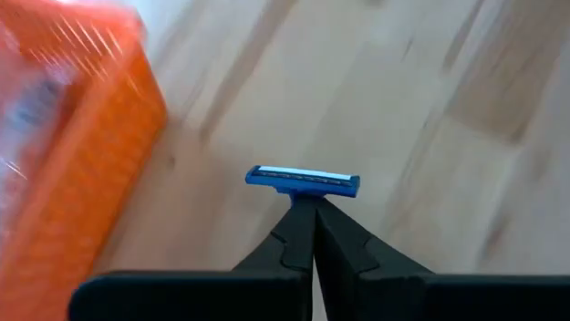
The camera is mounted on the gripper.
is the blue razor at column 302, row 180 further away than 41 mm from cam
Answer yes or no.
Yes
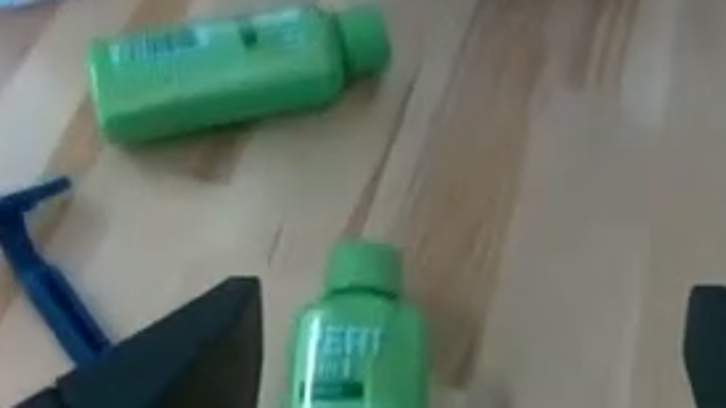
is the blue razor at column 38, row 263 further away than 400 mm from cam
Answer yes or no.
No
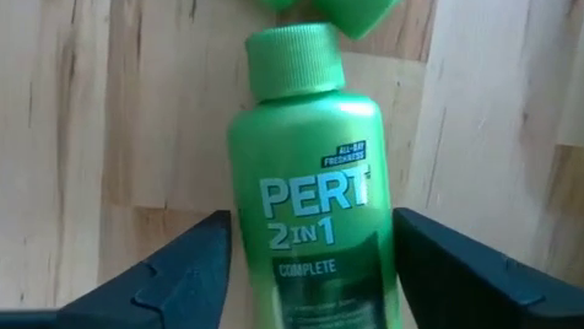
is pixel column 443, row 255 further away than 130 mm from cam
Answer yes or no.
No
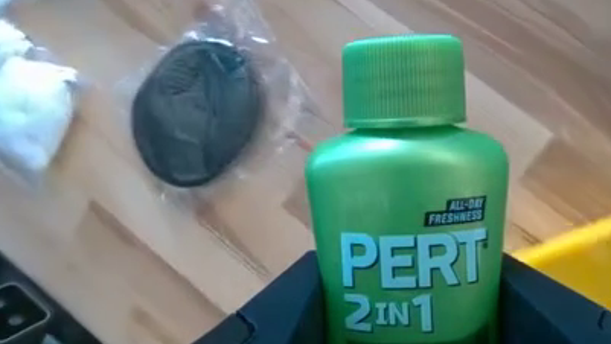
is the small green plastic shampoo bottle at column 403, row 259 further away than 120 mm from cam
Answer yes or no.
No
